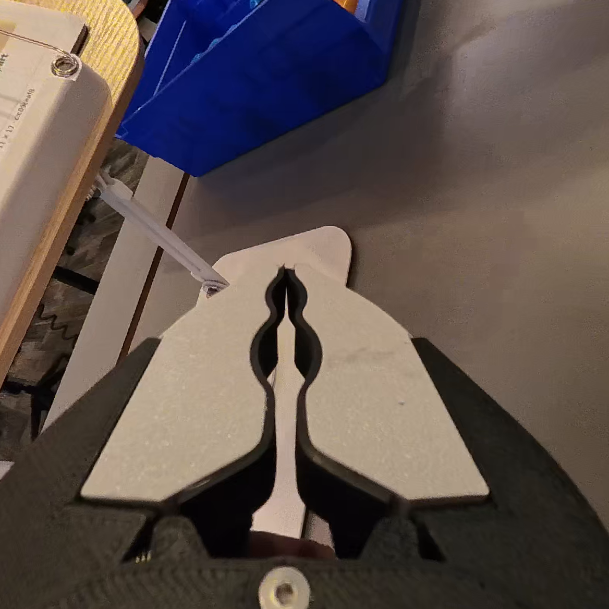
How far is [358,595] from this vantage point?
49mm

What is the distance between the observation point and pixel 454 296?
8.38 inches

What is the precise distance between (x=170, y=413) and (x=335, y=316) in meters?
0.045

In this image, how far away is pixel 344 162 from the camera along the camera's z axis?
314mm

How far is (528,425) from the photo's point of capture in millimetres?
170

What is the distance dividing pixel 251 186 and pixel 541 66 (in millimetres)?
244

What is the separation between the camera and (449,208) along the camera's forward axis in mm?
235

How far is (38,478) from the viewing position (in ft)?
0.210

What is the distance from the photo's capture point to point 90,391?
8.0cm

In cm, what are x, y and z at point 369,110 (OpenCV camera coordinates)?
(4.8, -14.6, 31.7)

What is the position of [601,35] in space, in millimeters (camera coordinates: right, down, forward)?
(147, -134, 213)

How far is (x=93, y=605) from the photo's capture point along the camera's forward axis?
0.155ft

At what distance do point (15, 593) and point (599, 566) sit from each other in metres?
0.075

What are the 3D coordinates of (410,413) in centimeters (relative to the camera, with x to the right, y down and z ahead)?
(1.9, 2.0, 7.8)

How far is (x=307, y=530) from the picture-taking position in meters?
0.217
